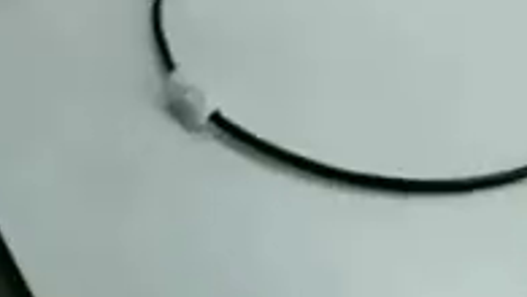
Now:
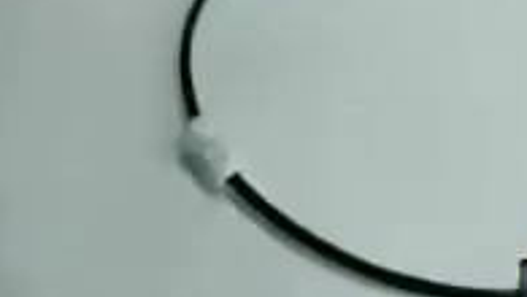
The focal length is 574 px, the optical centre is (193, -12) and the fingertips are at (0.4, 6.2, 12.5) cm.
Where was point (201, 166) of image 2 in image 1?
[183, 109]
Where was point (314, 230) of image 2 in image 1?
[290, 150]
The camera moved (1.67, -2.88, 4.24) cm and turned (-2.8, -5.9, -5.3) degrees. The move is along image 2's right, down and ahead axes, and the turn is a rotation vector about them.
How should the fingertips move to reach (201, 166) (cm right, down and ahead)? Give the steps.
Match in image 1: (183, 109)
Lens distortion: small
Without the rotation = (183, 109) rotated by (2.8, 5.9, 5.3) degrees = (232, 82)
Shift in y = 82 - 166 = -84 px
Pixels from centre = 82 - (-12) = 94 px
Depth = (focal length · move down - pixels from centre · move ahead) / shift = (574 · (-2.88) - 94 · 4.24) / (-84) = (-1653.12 - 398.56) / (-84) = -2051.68 / (-84) = 24.4 cm
Right of the camera ≈ 0.3 cm
Down from the camera ≈ 7.9 cm
Offset = (right, down, depth) - fingertips = (0.3, 7.9, 24.4) - (0.4, 6.2, 12.5) = (-0.1, 1.7, 11.9) cm
If I closed now, would that point be between the fingertips? no
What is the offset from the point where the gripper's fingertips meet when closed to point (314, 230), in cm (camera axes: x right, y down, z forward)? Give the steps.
Match in image 1: (290, 150)
Lens distortion: too large to triangulate
Estimated depth ≈ 22.3 cm
Right of the camera ≈ 5.1 cm
Down from the camera ≈ 10.2 cm
Offset = (right, down, depth) - fingertips = (5.1, 10.2, 22.3) - (0.4, 6.2, 12.5) = (4.7, 4.0, 9.8) cm
If I closed now, would that point be between the fingertips? no
